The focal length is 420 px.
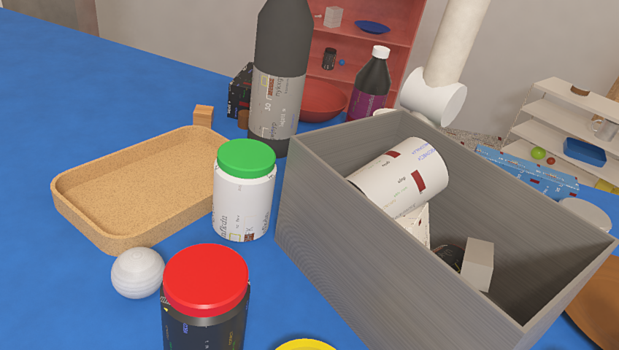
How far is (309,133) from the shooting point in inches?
19.47

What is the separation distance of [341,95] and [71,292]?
635 millimetres

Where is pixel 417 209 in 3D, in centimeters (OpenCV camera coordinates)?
(12.5, 4.0, 48.0)

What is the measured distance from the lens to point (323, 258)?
0.494m

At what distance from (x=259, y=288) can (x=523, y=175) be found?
22.00 inches

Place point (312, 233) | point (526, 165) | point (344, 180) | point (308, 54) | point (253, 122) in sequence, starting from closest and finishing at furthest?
1. point (344, 180)
2. point (312, 233)
3. point (308, 54)
4. point (253, 122)
5. point (526, 165)

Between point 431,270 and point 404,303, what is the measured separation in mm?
58

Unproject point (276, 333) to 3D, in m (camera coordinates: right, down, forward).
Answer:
(-0.037, 0.177, 0.464)

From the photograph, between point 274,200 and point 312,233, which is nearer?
point 312,233

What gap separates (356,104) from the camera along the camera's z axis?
2.578 feet

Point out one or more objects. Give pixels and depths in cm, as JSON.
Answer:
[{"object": "block", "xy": [478, 263], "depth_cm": 42.7}, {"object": "jar", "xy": [204, 299], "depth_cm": 32.3}, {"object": "tray", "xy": [141, 189], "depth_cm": 61.6}]

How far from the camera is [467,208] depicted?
55.0cm

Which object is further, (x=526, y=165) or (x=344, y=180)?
(x=526, y=165)

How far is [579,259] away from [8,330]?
601 millimetres

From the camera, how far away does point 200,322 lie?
326 millimetres

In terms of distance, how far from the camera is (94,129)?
728 millimetres

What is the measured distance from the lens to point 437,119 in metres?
0.735

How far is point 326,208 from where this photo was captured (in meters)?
0.462
